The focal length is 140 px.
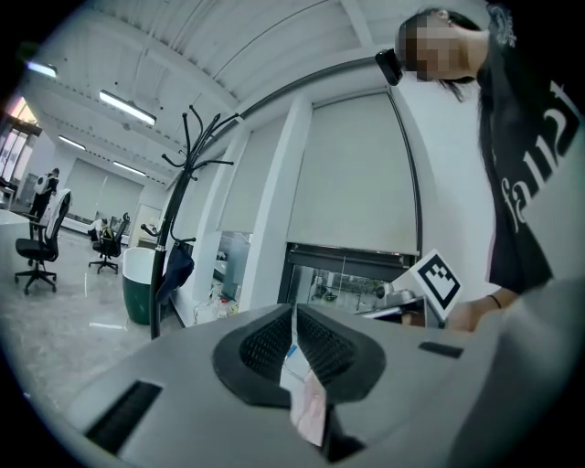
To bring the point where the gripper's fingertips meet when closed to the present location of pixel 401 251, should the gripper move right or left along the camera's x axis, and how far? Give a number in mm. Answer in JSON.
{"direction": "right", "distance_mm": 518}

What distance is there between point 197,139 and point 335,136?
969mm

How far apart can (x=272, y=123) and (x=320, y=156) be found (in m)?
0.981

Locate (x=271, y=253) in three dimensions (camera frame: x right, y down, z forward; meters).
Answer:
(-0.135, 0.120, 0.828)

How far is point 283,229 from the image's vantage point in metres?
0.914

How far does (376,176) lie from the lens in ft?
2.379

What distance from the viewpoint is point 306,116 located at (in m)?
1.069

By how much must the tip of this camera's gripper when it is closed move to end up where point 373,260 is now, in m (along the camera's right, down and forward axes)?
(0.424, 0.089, 0.578)

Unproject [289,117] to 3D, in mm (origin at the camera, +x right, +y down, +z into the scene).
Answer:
(-42, -994, 971)

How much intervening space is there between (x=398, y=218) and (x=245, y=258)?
1652 mm

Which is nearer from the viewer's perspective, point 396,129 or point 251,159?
point 396,129

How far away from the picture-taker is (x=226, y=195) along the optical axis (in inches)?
57.36

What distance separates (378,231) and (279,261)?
2.042 ft

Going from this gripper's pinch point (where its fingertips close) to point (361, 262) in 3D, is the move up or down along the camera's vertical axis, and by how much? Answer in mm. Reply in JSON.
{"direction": "down", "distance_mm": 109}

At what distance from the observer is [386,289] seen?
15.8 centimetres

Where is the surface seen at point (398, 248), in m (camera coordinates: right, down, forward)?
(0.513, 0.070, 0.588)

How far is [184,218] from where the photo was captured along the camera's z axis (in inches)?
94.38

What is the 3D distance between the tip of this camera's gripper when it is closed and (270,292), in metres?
0.803

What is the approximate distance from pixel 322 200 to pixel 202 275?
137.8 cm

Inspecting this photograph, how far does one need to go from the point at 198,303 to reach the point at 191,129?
2.966m

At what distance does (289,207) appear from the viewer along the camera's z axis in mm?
948

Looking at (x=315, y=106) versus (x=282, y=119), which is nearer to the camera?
(x=315, y=106)

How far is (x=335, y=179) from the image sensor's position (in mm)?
860

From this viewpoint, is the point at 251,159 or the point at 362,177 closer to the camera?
the point at 362,177

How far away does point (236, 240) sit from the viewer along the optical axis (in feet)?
5.719

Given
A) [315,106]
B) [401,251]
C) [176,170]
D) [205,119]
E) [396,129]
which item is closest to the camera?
[401,251]

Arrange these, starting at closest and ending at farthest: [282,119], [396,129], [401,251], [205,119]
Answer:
[401,251]
[396,129]
[282,119]
[205,119]
